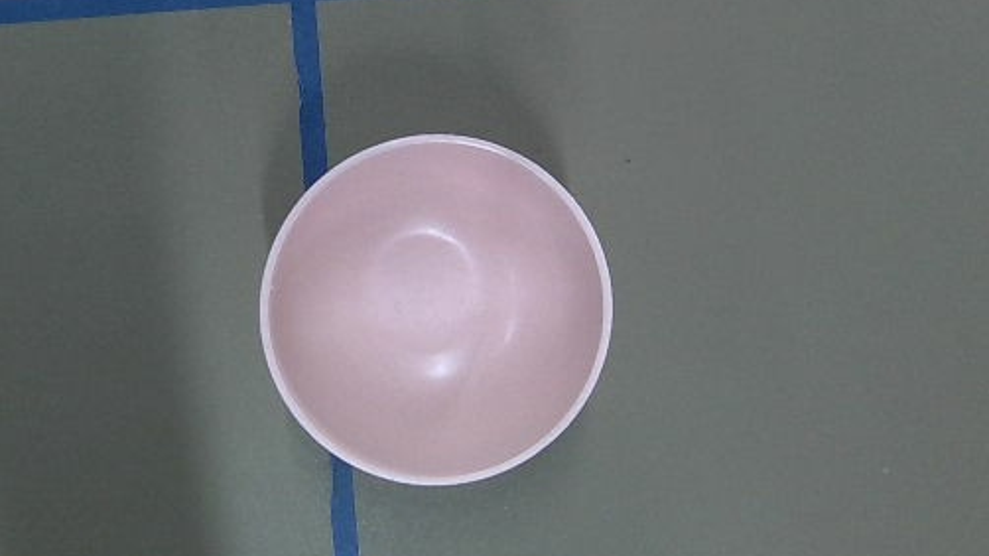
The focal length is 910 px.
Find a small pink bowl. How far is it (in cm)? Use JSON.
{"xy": [438, 308], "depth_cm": 36.5}
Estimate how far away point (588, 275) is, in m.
0.33
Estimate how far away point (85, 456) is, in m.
0.37
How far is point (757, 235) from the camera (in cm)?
37.6
